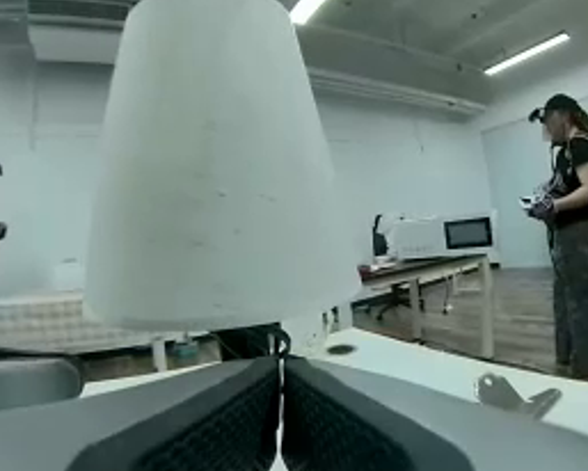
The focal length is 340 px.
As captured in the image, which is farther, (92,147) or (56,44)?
(92,147)

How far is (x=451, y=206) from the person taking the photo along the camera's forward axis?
4.859 metres

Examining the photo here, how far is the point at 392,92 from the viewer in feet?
13.251

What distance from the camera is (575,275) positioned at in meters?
1.510

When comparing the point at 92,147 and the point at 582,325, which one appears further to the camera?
the point at 92,147

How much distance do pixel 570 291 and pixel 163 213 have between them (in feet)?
6.817

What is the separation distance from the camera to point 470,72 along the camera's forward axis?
500.3cm

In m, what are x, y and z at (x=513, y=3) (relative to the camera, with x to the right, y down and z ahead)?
(2.853, -2.852, 3.361)

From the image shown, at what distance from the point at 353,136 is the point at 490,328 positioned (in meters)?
2.767

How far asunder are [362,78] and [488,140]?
9.363 ft

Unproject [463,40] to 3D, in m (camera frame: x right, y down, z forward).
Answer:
(2.462, -2.723, 4.159)

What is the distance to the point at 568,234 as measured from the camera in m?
1.519

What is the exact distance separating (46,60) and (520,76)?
6.129 m

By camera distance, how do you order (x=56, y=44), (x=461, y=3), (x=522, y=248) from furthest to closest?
1. (x=522, y=248)
2. (x=461, y=3)
3. (x=56, y=44)

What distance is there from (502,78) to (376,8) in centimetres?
266.0

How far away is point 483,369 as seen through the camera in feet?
1.688

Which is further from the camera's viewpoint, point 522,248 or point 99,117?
point 522,248

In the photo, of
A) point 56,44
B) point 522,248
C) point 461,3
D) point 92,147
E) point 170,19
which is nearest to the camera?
point 170,19

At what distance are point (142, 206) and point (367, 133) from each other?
171.84 inches

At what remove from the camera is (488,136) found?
5064 mm

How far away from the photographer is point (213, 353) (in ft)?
9.865

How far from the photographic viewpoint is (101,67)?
9.041ft

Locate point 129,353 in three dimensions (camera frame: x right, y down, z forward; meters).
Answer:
(-1.458, 1.089, 2.911)
